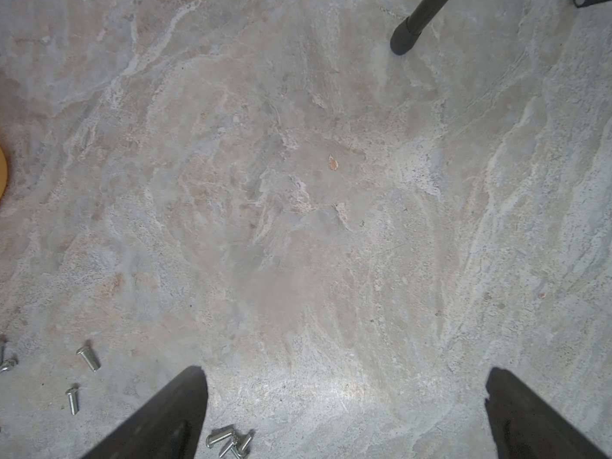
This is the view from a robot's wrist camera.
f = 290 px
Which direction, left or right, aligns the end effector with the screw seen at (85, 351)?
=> Left, that's it.
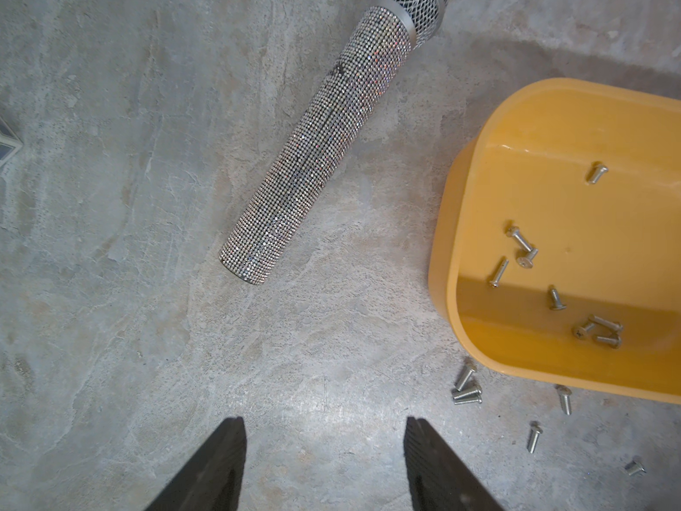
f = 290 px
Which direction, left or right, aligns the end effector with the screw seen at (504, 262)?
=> Right, that's it.
